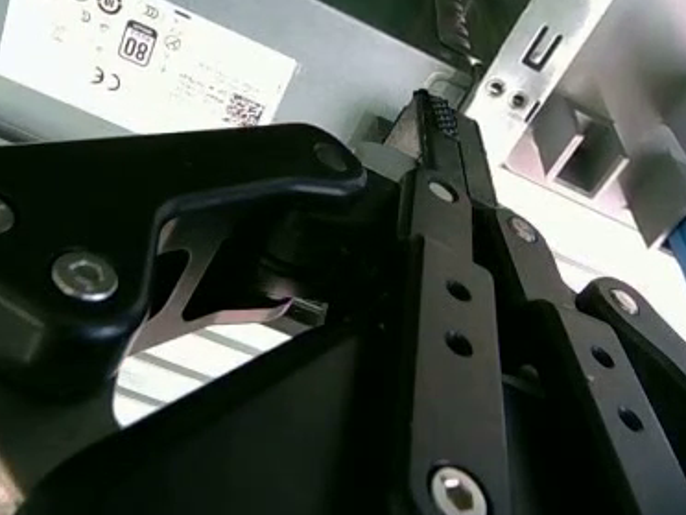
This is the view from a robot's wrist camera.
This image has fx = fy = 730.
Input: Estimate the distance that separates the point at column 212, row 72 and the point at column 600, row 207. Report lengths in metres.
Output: Looks like 0.266 m.
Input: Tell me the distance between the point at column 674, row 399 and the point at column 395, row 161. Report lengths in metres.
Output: The distance is about 0.061 m.
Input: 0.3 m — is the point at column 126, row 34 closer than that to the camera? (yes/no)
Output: Yes
